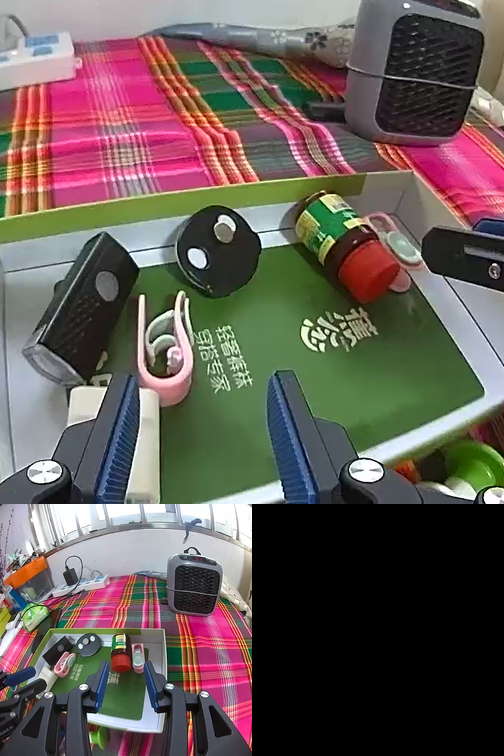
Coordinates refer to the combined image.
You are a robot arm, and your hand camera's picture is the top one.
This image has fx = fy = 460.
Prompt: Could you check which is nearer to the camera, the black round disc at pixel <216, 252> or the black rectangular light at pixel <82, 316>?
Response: The black rectangular light

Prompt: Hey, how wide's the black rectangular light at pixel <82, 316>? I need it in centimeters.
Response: 2.8 centimeters

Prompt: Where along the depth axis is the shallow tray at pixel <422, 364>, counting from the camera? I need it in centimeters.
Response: 19.4 centimeters

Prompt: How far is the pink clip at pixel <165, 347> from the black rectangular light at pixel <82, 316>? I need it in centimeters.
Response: 3.5 centimeters

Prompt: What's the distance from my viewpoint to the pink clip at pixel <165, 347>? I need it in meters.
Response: 0.181 meters

